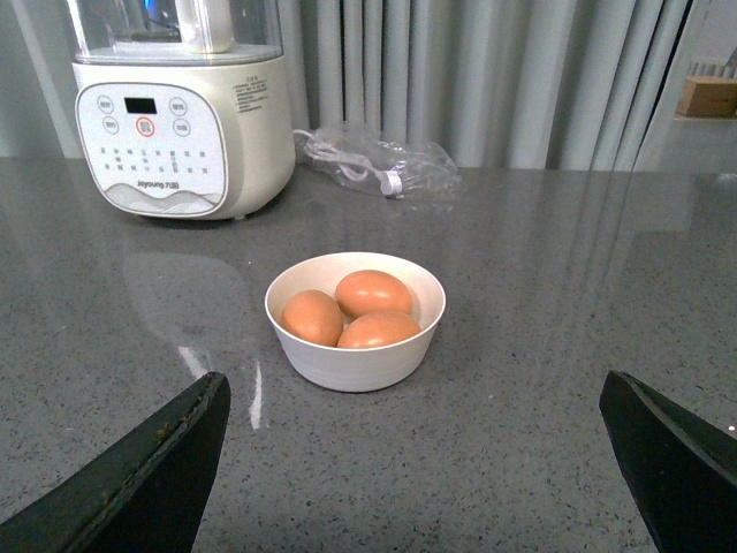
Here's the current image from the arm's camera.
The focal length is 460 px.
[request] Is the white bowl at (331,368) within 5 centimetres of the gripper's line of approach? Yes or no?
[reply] No.
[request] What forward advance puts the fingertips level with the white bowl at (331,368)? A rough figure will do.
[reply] 13 centimetres.
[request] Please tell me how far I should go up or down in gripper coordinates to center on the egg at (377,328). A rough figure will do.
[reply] Down by 9 centimetres.
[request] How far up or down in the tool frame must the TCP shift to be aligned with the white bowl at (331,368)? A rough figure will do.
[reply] Down by 11 centimetres.
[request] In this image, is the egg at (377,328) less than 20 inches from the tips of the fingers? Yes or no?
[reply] Yes.
